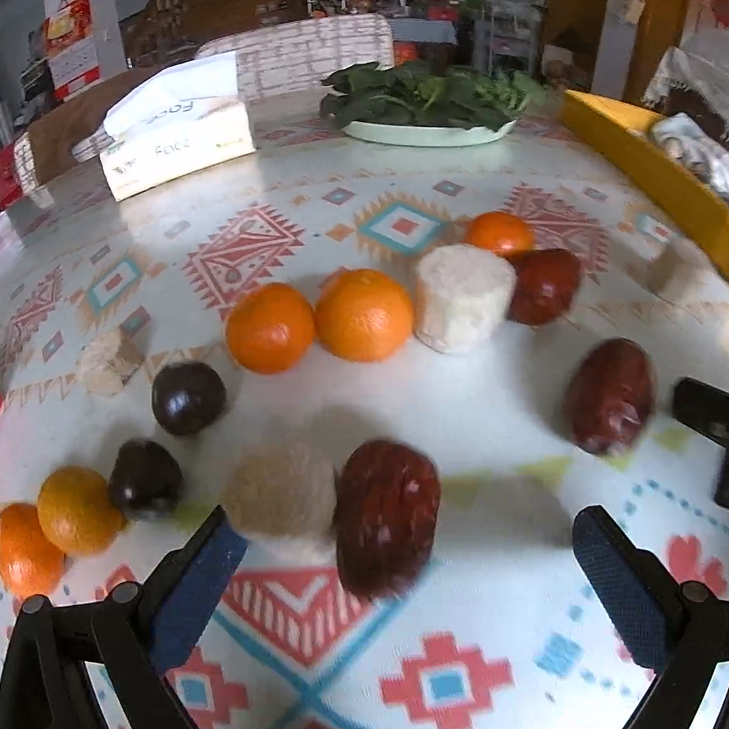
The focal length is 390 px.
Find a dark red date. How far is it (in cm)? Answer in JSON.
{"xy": [387, 515], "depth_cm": 9.1}
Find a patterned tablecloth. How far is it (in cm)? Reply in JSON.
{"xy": [474, 696], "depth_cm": 8.7}
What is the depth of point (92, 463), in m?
0.122
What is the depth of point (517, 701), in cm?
8.5
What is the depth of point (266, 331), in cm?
12.4
